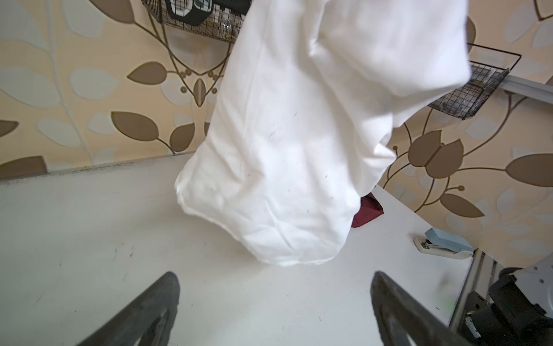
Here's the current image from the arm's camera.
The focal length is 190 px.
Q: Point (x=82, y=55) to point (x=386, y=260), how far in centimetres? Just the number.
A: 79.1
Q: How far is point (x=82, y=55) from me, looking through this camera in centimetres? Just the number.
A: 38.5
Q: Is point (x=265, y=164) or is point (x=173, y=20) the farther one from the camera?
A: point (x=173, y=20)
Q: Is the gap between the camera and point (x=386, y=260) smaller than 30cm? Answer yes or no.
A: no
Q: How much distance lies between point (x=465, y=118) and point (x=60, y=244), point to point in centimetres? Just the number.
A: 87.4
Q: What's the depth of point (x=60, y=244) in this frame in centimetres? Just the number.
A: 33.4
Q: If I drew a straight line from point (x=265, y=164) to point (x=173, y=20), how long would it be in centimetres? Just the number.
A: 34.3
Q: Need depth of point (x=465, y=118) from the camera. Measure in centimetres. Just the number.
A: 46.3
